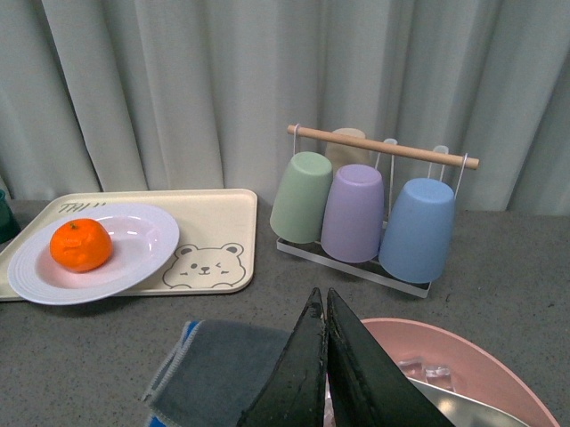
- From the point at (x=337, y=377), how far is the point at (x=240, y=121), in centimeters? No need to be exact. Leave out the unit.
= 56
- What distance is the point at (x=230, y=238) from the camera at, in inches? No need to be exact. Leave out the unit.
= 23
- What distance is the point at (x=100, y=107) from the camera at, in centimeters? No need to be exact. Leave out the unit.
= 56
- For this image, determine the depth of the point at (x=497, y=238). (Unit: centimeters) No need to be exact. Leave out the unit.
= 58
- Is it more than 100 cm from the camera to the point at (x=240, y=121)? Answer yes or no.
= no
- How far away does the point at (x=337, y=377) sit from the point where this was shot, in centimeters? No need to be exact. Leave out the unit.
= 8
